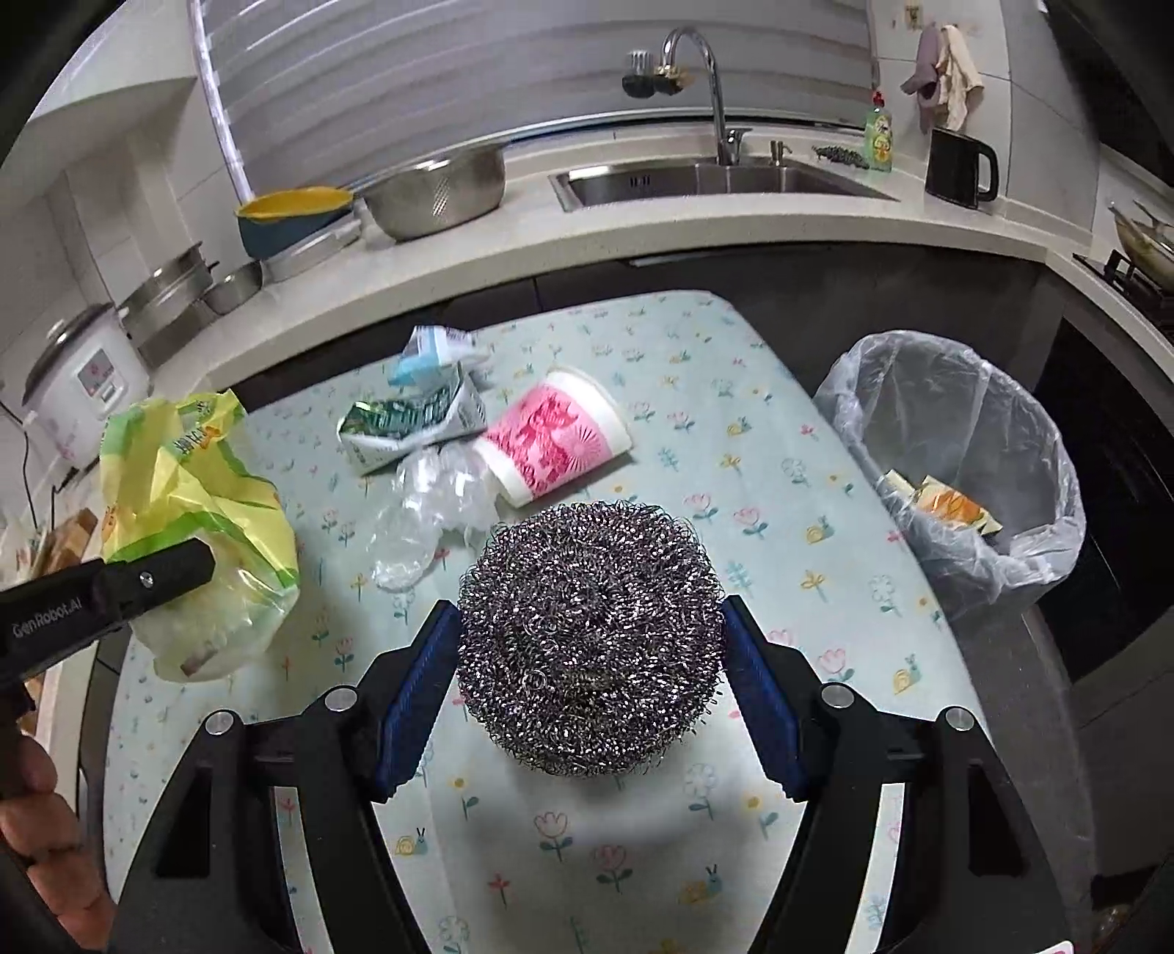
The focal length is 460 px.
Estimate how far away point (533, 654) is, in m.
0.105
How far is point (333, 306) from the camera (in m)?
0.472
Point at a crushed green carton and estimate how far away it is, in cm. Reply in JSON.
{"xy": [412, 430], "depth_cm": 32.8}
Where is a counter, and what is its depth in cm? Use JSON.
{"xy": [514, 243], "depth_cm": 47.4}
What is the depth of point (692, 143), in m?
0.808
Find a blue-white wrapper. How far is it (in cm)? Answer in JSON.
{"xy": [434, 353], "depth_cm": 35.0}
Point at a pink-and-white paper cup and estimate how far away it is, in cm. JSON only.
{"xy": [555, 445], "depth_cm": 26.7}
